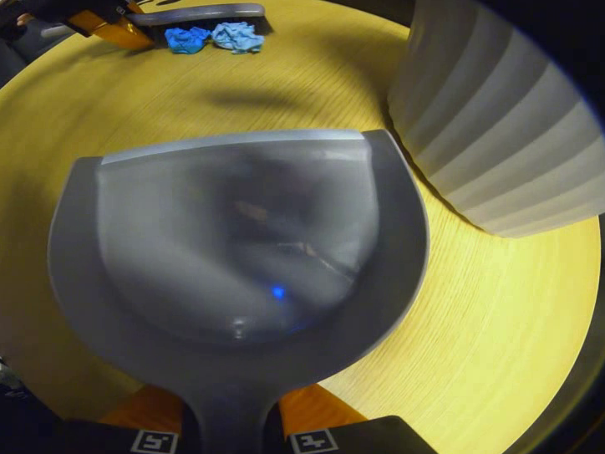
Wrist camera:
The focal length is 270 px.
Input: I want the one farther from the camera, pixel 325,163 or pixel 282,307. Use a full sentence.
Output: In terms of distance to the camera, between pixel 325,163 and pixel 282,307 the larger belongs to pixel 325,163.
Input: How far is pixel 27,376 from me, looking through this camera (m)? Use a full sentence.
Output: The distance between the lens and pixel 27,376 is 0.099 meters.
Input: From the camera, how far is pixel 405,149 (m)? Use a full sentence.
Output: Pixel 405,149 has a depth from the camera of 0.216 meters.
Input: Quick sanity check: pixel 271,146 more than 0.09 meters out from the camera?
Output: Yes.
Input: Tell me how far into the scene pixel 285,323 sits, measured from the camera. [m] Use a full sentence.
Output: In this image, the depth of pixel 285,323 is roughly 0.159 meters.
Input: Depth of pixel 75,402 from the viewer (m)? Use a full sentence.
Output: From the viewpoint of this photo, pixel 75,402 is 0.107 meters away.
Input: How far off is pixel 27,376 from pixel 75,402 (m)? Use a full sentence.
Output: Measured point to point, pixel 75,402 and pixel 27,376 are 0.062 meters apart.
